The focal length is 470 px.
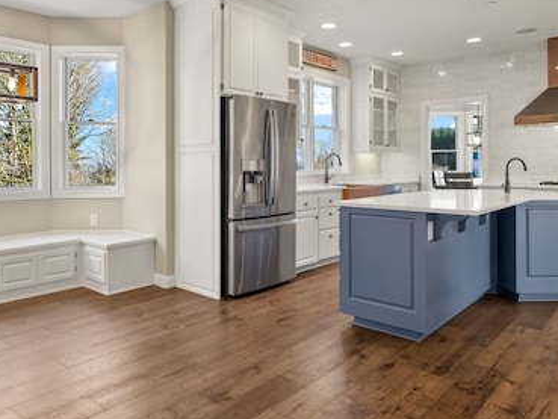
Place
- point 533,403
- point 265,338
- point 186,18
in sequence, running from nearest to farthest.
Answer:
1. point 533,403
2. point 265,338
3. point 186,18

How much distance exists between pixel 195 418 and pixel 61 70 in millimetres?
3888

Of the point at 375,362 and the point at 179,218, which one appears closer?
the point at 375,362

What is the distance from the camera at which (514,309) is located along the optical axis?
13.9ft

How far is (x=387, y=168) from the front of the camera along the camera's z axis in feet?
26.2

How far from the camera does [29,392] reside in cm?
250

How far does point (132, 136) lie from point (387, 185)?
3545 mm

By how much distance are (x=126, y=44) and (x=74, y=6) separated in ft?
2.10

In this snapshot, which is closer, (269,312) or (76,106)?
(269,312)

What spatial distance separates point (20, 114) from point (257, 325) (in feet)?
10.3

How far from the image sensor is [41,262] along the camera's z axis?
13.8 feet

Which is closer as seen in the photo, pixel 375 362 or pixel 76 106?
pixel 375 362

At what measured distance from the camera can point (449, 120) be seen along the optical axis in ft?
24.4

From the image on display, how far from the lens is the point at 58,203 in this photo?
481cm

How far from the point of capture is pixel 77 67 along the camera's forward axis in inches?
188

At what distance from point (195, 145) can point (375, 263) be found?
1961 mm

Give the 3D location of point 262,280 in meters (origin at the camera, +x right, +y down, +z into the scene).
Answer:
(-0.17, 0.66, 4.56)

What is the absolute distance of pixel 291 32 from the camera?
17.5ft

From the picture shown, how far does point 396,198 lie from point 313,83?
331cm

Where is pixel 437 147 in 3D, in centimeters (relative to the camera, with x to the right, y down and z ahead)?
(245, -99, 756)

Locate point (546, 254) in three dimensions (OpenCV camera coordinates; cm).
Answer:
(233, 38, 444)

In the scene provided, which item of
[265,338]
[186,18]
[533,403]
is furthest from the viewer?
[186,18]

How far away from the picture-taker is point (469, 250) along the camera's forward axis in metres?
4.06
